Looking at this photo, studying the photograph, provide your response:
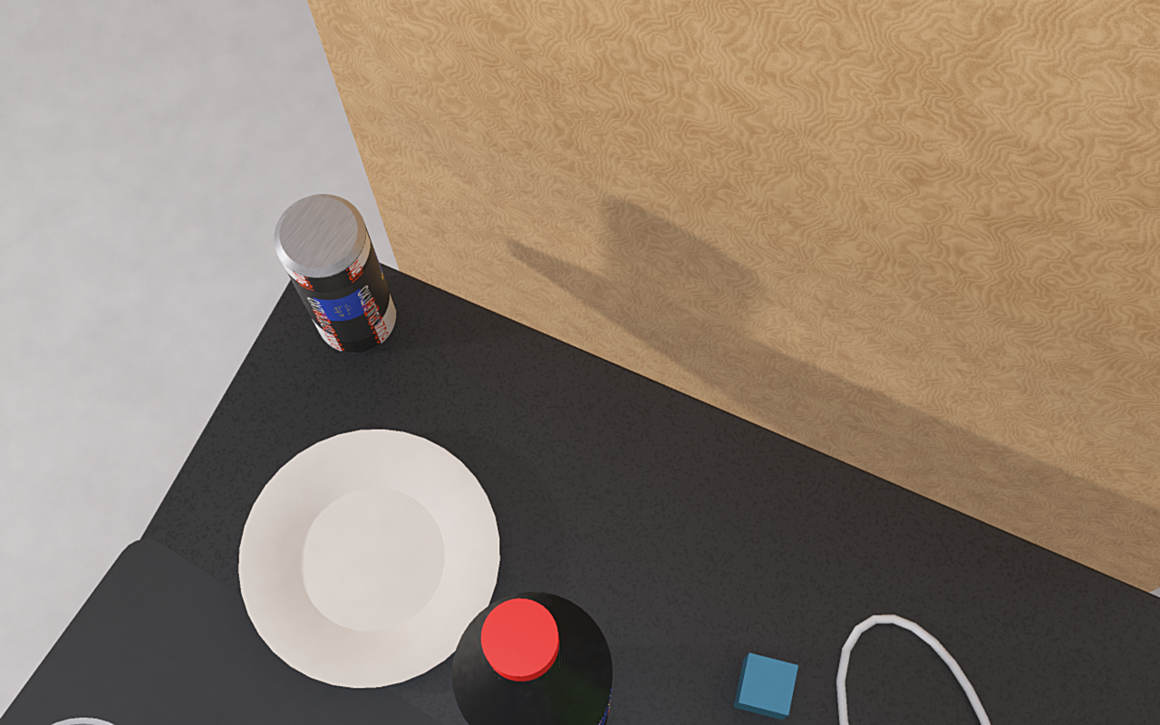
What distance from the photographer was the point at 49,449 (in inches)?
62.57

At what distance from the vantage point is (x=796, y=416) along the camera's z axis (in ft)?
3.418

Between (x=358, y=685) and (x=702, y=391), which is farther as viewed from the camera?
(x=702, y=391)

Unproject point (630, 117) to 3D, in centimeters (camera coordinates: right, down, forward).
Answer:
(2.8, -13.6, 73.5)

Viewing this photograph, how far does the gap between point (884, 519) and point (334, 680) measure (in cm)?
35.4

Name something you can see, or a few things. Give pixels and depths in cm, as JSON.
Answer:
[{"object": "plate", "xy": [368, 558], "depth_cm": 82.8}, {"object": "block", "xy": [766, 686], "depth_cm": 77.5}]

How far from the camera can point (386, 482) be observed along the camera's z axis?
843mm

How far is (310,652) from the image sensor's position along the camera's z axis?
31.49 inches

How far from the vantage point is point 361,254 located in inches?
30.06

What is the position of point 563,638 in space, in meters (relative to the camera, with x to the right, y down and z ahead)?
(-0.007, 0.122, 0.585)

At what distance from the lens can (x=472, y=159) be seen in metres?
0.876

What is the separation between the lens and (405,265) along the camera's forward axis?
1130 millimetres

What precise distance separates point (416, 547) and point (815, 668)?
25.7 centimetres

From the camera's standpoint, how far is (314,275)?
0.756 metres

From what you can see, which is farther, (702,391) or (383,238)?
(383,238)

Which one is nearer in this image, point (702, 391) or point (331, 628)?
point (331, 628)

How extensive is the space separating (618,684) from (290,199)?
105.7 cm

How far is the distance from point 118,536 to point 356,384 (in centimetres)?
80.9
